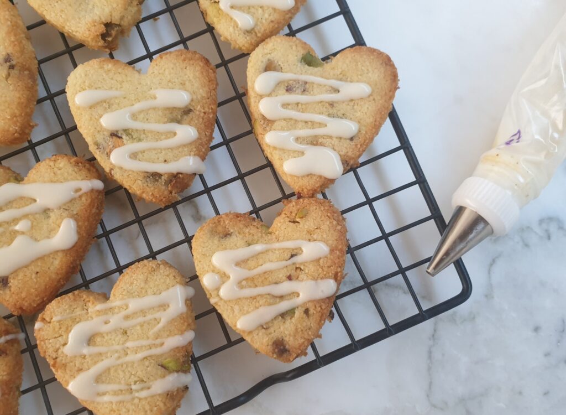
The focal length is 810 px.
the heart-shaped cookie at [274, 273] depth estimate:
28.9 centimeters
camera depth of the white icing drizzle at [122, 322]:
28.7 centimeters
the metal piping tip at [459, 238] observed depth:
29.0 centimeters
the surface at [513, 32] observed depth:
32.5 centimeters
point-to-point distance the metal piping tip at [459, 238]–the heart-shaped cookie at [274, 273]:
6.7 centimeters
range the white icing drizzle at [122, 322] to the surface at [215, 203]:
5.6 centimeters
